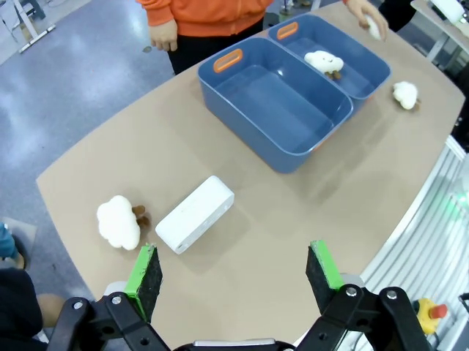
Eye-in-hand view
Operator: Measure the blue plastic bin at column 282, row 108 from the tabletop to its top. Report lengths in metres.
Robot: Roughly 0.092 meters.
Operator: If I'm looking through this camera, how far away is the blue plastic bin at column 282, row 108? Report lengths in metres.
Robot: Roughly 0.567 meters.
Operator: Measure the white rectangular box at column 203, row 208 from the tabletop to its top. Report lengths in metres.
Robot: Roughly 0.072 meters.
